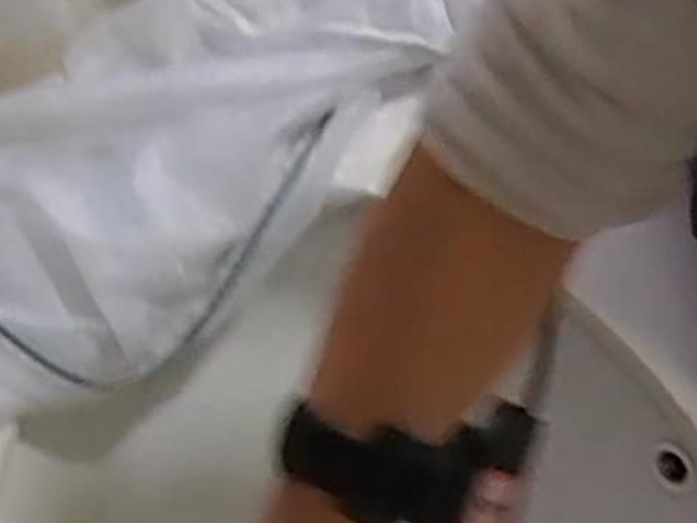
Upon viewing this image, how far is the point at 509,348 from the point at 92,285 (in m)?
0.226

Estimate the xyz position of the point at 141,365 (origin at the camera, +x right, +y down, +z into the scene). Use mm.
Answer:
(-109, 52, 502)

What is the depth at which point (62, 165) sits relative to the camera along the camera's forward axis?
479 millimetres

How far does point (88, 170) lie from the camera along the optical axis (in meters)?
0.479

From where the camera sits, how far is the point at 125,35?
518mm

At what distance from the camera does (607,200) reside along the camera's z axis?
0.295 m

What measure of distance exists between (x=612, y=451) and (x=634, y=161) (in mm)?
276

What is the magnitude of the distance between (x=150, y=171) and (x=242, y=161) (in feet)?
0.158

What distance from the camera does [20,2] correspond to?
0.494 metres

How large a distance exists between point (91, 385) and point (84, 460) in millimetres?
96

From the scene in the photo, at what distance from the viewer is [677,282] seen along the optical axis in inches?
18.28

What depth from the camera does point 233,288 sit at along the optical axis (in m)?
0.517

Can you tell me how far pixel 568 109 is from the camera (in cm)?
27.2

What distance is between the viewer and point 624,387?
555 millimetres

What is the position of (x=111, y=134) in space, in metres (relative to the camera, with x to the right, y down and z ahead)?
(-0.124, -0.069, 0.485)

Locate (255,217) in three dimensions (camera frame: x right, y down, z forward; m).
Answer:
(-0.050, -0.026, 0.503)

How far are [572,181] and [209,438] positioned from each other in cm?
38.3

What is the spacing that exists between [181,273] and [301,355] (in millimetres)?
164
